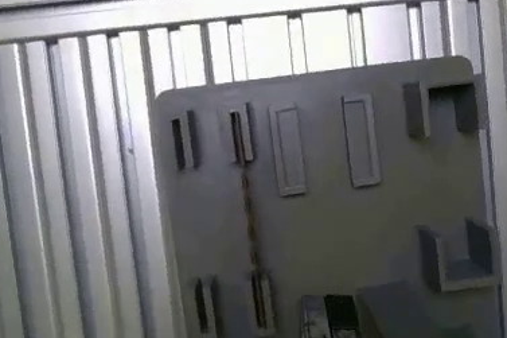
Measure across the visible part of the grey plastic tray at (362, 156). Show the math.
Physical size ~ 20.3 cm
Edge pixels: (173, 235), (483, 207)
Size in the image = sqrt((483 - 173)**2 + (235 - 207)**2) = 311 px
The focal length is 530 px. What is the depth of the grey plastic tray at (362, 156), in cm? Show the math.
Distance from the camera = focal length * physical size / size in the image = 530 * 20.3 / 311 = 34.6 cm
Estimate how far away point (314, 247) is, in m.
0.347
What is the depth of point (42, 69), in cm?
34.2
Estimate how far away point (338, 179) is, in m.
0.344
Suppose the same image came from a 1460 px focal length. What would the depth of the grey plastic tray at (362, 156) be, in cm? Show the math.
Distance from the camera = focal length * physical size / size in the image = 1460 * 20.3 / 311 = 95.3 cm
